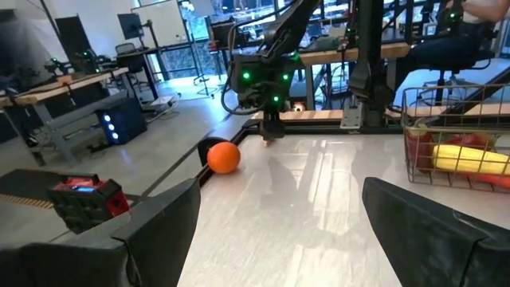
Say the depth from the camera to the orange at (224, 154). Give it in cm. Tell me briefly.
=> Roughly 58.4 cm.
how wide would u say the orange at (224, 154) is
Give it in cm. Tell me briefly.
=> 7.4 cm
